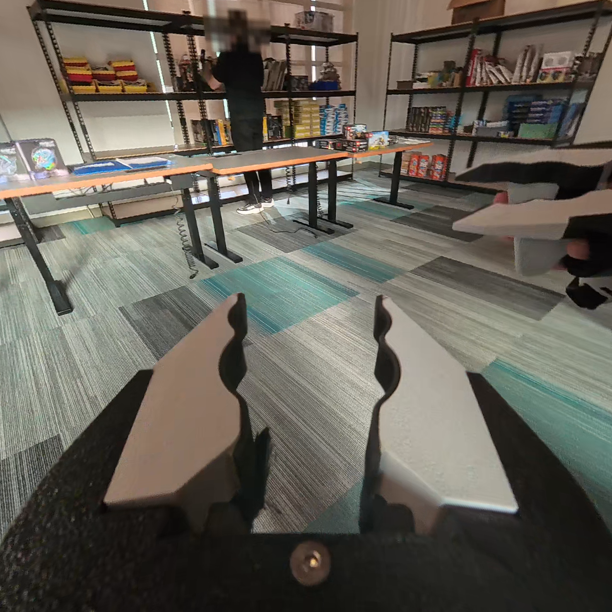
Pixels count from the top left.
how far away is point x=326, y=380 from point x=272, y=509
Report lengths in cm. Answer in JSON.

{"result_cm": 63}

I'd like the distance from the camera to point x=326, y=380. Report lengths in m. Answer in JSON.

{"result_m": 1.54}

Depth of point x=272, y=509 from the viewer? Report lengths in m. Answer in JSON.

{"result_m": 1.02}

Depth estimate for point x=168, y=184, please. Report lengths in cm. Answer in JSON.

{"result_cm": 219}

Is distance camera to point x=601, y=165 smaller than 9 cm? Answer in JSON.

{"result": false}

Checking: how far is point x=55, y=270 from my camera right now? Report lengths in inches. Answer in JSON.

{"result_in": 107}

